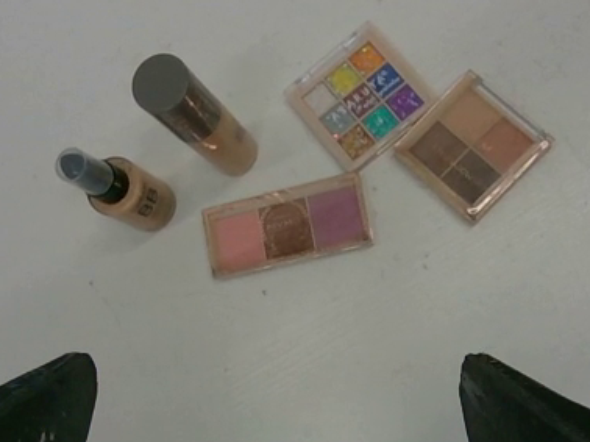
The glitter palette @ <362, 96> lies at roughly 38.4cm from the camera.
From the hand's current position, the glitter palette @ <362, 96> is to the right.
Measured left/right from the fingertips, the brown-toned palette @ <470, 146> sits 10.9cm to the right.
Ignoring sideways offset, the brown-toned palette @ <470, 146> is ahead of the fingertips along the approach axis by 22.0cm.
